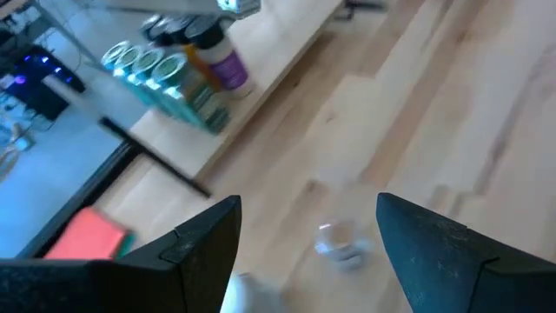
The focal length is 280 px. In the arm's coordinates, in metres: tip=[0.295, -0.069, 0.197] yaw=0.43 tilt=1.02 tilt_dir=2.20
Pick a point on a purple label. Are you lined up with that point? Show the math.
Purple label: at (228, 69)
Going straight down, the gripper lands at: (358, 300)
Error right in the image ≈ -0.115 m
Error up in the image ≈ 0.270 m
Image right, in the arm's axes = (cos(yaw), sin(yaw)) = (cos(0.43), sin(0.43)) = (0.909, 0.417)
Image up, in the arm's axes = (-sin(yaw), cos(yaw)) = (-0.417, 0.909)
Move = error right × image right + error up × image up = -0.115 × (0.909, 0.417) + 0.270 × (-0.417, 0.909) = (-0.217, 0.197) m
Target = tip + move = (0.295, -0.069) + (-0.217, 0.197) = (0.078, 0.128) m
Distance to move = √((-0.217)² + 0.197²) = 0.293 m
Lined up (within 0.02 m)? 0.293 ≥ 0.02, so no
